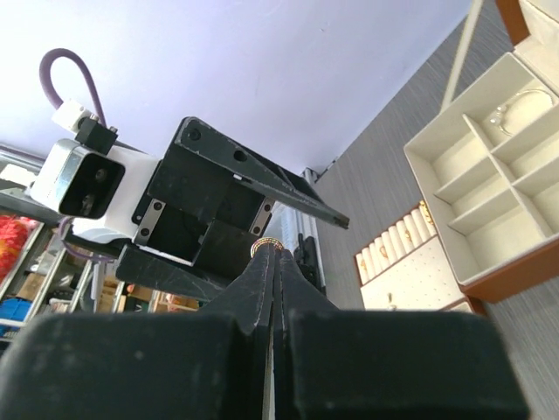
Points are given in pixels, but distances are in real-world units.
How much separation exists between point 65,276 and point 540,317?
127.71 inches

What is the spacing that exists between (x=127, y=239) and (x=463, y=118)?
1.420 ft

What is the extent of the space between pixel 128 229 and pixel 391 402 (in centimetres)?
23.5

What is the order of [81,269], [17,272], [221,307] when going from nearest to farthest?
[221,307]
[17,272]
[81,269]

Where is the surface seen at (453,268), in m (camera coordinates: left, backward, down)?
(-0.181, -0.357, 0.061)

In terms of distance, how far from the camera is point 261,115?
0.746 m

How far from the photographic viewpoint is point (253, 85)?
694 mm

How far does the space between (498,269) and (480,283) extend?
0.022 meters

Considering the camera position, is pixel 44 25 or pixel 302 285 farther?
pixel 44 25

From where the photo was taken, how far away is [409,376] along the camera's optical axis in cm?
3.0

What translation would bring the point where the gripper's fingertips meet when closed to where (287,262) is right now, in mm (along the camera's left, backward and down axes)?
(-5, 33, 0)

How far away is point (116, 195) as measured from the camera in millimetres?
231

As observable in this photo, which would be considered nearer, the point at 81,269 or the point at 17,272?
the point at 17,272

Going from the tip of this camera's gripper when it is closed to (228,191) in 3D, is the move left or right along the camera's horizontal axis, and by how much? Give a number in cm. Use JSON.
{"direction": "left", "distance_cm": 3.6}

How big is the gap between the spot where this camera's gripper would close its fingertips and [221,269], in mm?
122

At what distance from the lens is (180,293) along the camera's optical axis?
0.733 feet

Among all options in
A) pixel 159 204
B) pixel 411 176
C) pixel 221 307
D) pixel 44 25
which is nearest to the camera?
pixel 221 307

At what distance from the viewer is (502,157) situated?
394 mm

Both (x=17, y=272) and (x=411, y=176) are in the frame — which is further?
(x=17, y=272)

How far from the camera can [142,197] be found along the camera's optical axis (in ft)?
0.767

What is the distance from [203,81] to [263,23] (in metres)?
0.167

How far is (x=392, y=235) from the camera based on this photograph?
19.95 inches

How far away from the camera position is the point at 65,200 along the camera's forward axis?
0.651 feet

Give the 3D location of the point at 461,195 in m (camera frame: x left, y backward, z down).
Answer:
(-0.235, -0.442, -0.018)

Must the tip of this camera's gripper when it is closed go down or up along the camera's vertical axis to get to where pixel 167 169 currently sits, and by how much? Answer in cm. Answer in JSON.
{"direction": "up", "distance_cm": 4.5}

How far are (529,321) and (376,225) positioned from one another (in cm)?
27.3

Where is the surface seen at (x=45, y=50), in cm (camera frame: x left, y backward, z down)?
(44.0, -63.4, -29.8)
